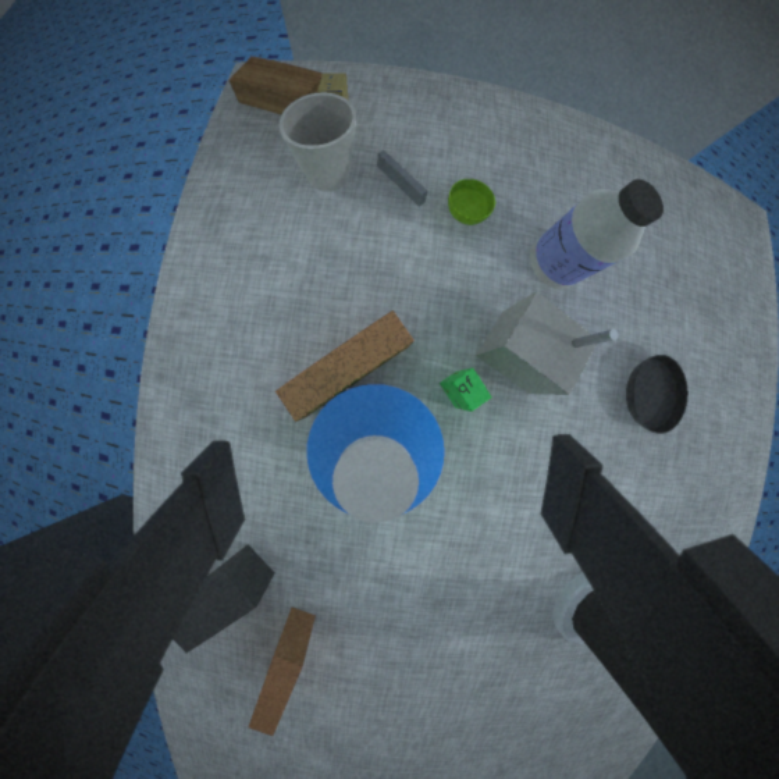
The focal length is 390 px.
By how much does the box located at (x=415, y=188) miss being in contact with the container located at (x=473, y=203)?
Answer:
Roughly 2cm.
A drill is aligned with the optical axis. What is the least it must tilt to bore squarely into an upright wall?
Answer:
Roughly 88 deg.
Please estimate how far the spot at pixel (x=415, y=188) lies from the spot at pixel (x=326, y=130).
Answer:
Roughly 10cm.
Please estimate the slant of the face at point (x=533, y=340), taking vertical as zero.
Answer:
Roughly 90 deg.
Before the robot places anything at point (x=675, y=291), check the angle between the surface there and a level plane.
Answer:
Roughly 0 deg.
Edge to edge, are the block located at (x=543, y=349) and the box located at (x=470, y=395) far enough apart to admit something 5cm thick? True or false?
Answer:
False.
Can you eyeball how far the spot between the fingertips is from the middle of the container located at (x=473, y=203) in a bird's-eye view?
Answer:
Roughly 21cm.
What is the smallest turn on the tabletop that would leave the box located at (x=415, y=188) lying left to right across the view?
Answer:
Roughly 49 deg.
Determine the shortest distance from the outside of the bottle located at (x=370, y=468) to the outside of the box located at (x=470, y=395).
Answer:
Roughly 3cm.
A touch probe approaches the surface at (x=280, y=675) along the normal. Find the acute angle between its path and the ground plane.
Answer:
Roughly 90 deg.
